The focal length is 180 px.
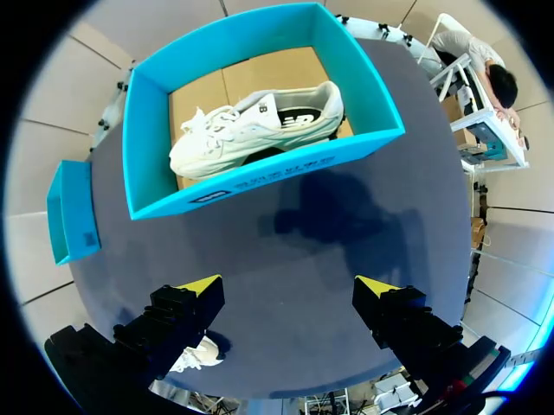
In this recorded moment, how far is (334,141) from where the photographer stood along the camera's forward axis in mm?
172

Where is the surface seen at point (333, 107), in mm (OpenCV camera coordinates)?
(55, -129, 191)

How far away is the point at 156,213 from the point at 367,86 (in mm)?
344

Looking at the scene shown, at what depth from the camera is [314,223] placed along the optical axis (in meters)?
0.318

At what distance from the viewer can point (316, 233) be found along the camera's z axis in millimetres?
319

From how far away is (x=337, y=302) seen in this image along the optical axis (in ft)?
1.076

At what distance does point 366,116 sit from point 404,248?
26.7 cm

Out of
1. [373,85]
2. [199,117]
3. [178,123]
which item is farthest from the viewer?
[178,123]

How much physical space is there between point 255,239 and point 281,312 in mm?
163

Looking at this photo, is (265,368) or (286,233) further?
(265,368)

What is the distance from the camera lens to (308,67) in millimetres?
292

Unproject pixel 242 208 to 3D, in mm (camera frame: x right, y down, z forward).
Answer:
(-82, -7, 318)

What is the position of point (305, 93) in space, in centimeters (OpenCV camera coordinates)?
(2.4, -16.9, 21.8)

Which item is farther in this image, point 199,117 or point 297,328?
point 297,328

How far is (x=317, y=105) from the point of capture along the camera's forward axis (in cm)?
24.6

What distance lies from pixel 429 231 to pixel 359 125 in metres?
0.274

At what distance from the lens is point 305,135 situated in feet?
0.722

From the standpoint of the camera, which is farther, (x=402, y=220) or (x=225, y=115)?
(x=402, y=220)

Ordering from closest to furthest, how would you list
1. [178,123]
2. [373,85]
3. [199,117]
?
1. [373,85]
2. [199,117]
3. [178,123]

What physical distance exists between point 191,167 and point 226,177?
12.1cm

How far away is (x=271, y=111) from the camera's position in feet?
0.642

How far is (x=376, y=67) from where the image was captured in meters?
0.291

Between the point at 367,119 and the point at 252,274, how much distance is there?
33.6 cm
